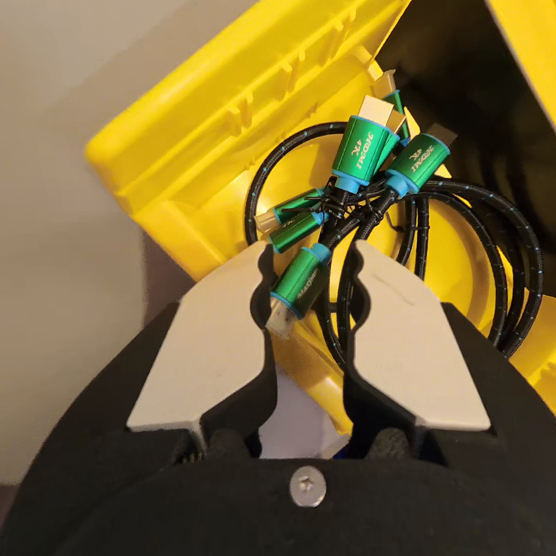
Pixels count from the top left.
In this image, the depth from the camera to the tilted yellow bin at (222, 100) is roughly 10 cm.
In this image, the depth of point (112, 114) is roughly 17 cm.
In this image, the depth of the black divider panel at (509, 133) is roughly 13 cm.
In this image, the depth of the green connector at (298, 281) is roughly 13 cm.
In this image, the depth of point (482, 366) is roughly 7 cm.
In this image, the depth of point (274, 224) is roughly 16 cm.
